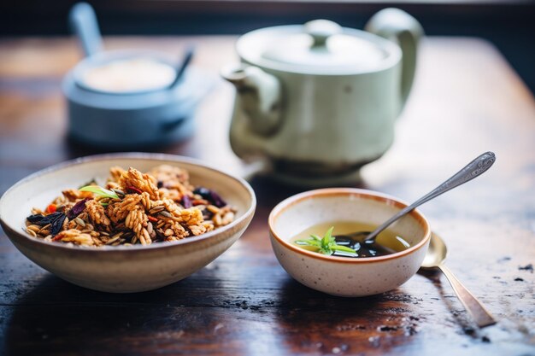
Query: Along the viewing direction, how far away is the dried fruit piece near [210, 196] in inches?
Result: 28.4 inches
Query: Depth estimate for the metal spoon in bowl near [437, 191], please. Answer in inches.
Result: 26.8 inches
Query: Guess how far the small ceramic bowl near [345, 266] is from the lens. Answer in inches.
Result: 24.5 inches
Query: Can you tell how far the teapot lid near [316, 49] is from the camera in inches?
Result: 31.9 inches
